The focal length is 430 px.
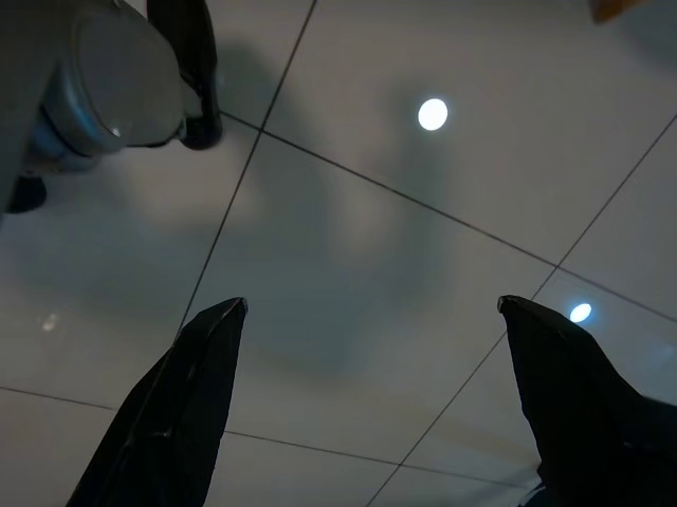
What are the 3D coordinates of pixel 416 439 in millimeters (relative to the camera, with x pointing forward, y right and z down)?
(933, 169, 418)

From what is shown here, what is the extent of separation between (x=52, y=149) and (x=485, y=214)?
1.943ft

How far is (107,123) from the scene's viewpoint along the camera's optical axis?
0.726 ft

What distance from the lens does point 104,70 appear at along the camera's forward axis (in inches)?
8.54

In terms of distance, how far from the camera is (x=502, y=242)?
2.393 ft

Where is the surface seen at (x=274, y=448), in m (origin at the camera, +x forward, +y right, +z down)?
(0.922, -0.139, 0.432)

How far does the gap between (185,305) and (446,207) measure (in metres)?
0.440

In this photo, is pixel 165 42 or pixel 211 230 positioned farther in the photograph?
pixel 211 230

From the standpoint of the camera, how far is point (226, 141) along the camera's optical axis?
22.98 inches

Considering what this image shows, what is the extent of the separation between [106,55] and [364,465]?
3.262ft

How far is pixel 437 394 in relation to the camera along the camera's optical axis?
881 mm

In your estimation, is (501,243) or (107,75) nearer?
(107,75)

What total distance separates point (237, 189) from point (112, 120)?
0.391 metres

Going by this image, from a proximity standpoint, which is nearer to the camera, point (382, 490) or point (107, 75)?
point (107, 75)

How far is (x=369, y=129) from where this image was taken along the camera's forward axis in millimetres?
594

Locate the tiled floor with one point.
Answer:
(350,223)

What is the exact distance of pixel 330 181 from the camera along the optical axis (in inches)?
24.90

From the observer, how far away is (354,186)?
0.643 metres
